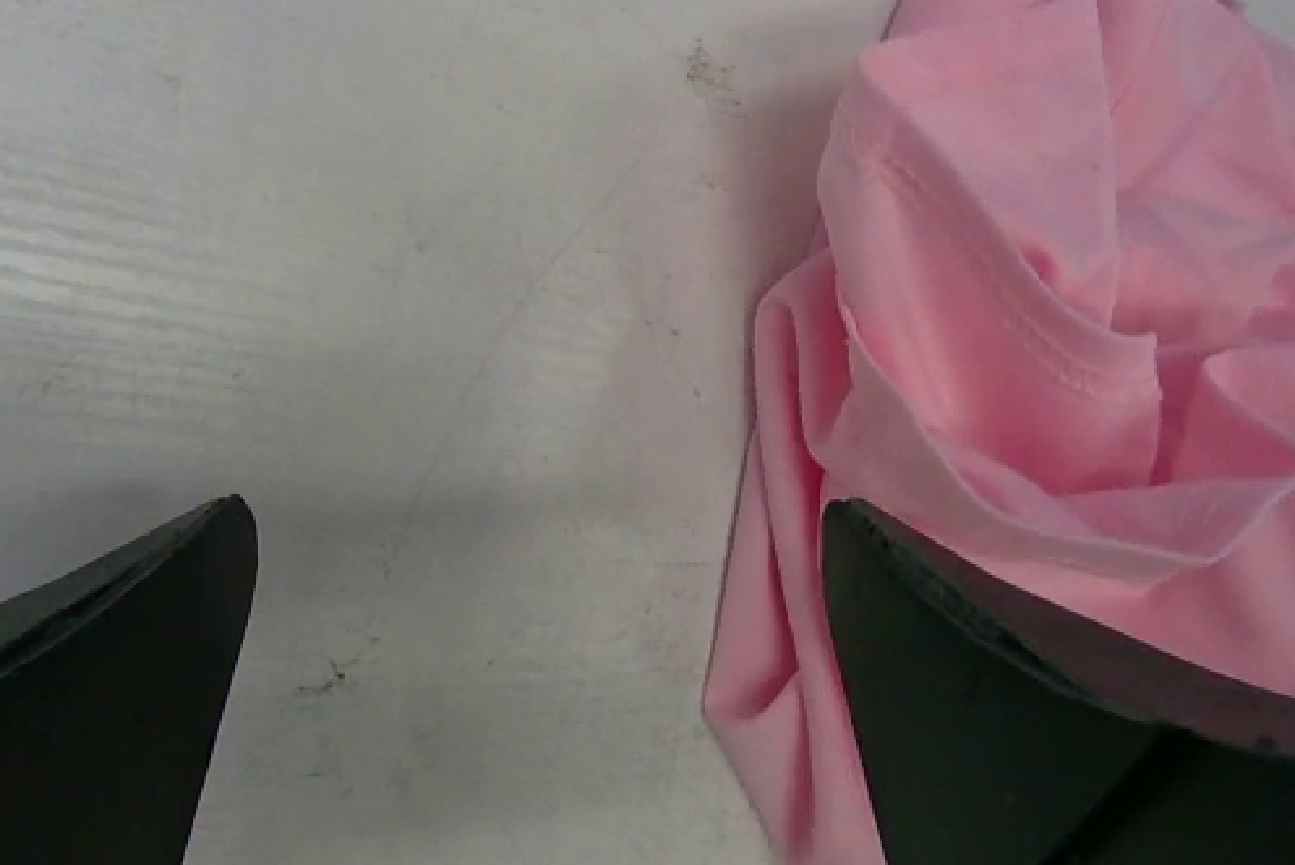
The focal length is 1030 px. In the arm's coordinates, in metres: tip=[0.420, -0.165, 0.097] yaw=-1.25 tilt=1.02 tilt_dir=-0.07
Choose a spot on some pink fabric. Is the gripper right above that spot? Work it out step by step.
Pink fabric: pixel (1076, 338)
Going straight down, the gripper lands at: (359, 489)
Error right in the image: about 0.135 m
Error up in the image: about 0.033 m
Image right, in the arm's axes = (cos(yaw), sin(yaw)) = (cos(-1.25), sin(-1.25)) = (0.315, -0.949)
Image up, in the arm's axes = (-sin(yaw), cos(yaw)) = (0.949, 0.315)
Move = error right * image right + error up * image up = 0.135 * (0.315, -0.949) + 0.033 * (0.949, 0.315) = (0.074, -0.118) m
New position = tip + move = (0.420, -0.165) + (0.074, -0.118) = (0.494, -0.283) m
Distance to move = sqrt(0.074^2 + (-0.118)^2) = 0.139 m
Lined up (within 0.02 m)? 0.139 >= 0.02, so no
